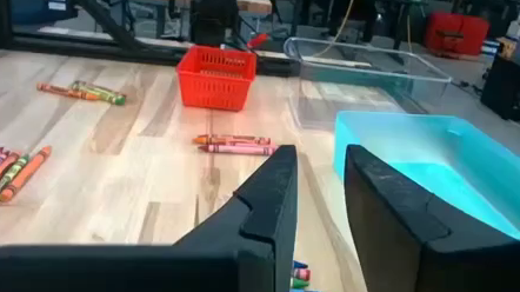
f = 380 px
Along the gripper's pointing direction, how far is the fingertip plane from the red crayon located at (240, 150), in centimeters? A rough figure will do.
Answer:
29 centimeters
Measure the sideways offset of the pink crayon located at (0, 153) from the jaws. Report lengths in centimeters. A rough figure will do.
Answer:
28 centimeters to the left
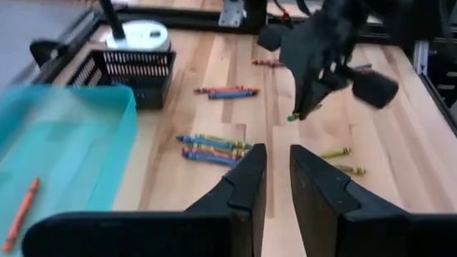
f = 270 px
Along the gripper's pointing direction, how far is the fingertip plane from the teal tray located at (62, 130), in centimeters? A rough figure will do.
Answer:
28 centimeters
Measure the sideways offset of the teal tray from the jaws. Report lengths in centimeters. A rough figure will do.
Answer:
31 centimeters to the left
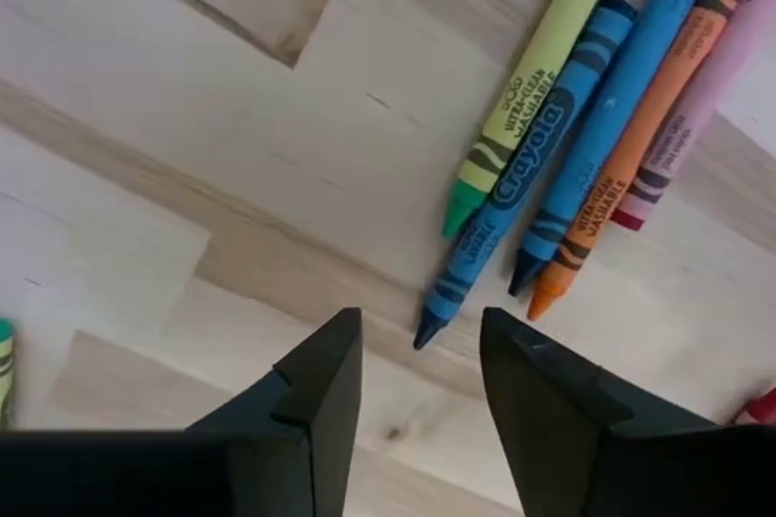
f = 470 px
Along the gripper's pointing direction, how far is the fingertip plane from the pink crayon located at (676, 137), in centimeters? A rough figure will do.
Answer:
1 centimeter
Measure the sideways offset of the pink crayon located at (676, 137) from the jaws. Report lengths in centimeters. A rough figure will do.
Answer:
5 centimeters to the right
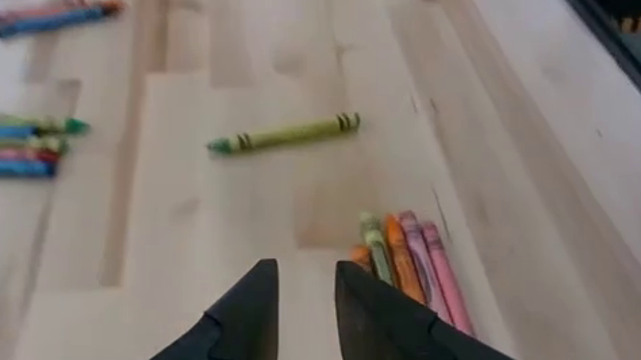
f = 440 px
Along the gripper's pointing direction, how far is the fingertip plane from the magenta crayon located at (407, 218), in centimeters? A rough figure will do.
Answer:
11 centimeters
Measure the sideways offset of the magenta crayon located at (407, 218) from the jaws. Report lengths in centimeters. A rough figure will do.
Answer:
6 centimeters to the right
